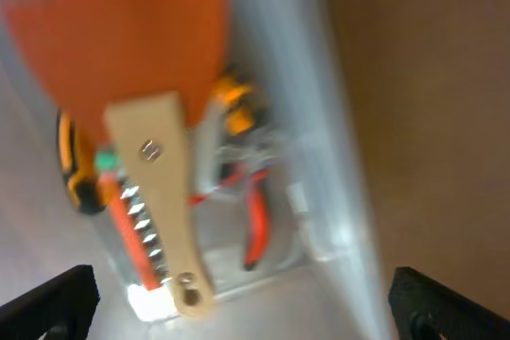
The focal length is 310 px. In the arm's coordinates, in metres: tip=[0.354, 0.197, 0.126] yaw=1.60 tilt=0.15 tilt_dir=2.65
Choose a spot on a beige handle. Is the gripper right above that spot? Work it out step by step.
Beige handle: pixel (143, 119)
Spot straight below the gripper: (226, 166)
Error right in the image: about -0.042 m
Error up in the image: about 0.040 m
Image right, in the arm's axes = (cos(yaw), sin(yaw)) = (cos(1.60), sin(1.60)) = (-0.029, 1.000)
Image up, in the arm's axes = (-sin(yaw), cos(yaw)) = (-1.000, -0.029)
Move = error right * image right + error up * image up = -0.042 * (-0.029, 1.000) + 0.040 * (-1.000, -0.029) = (-0.039, -0.043) m
Goal = tip + move = (0.354, 0.197) + (-0.039, -0.043) = (0.315, 0.154) m
Distance to move = sqrt((-0.039)^2 + (-0.043)^2) = 0.058 m
Lined up (within 0.02 m)? 0.058 >= 0.02, so no
